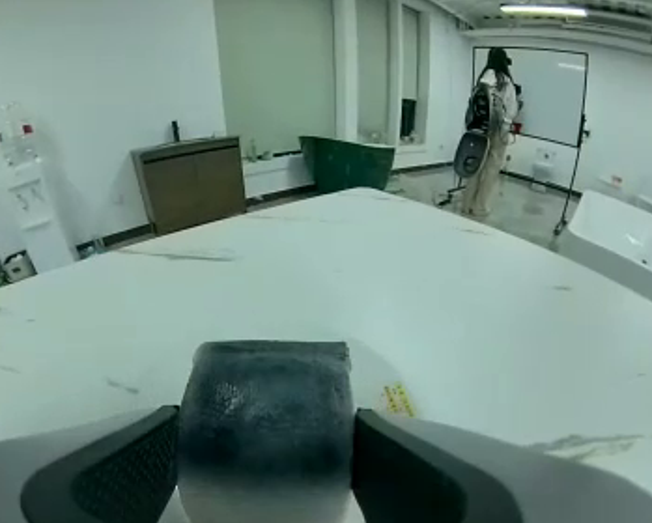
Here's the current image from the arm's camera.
Which is closer to where the photo was taken from, the small yellow tag at (395,400) or the surface at (496,284)? Answer: Looks like the small yellow tag at (395,400).
Camera-to-surface at (268,12) range? A rough figure will do. Answer: Roughly 94 inches from the viewpoint.
Distance of the surface at (103,296) from the lens? A rough figure will do. Answer: 9 inches, roughly.
Using depth, how far is the small yellow tag at (395,400) from the surface at (154,38)? A rough figure will do. Answer: Somewhere around 113 inches.
How far away from the viewer does the surface at (83,408) sit? A rough figure will do. Answer: About 5 inches.
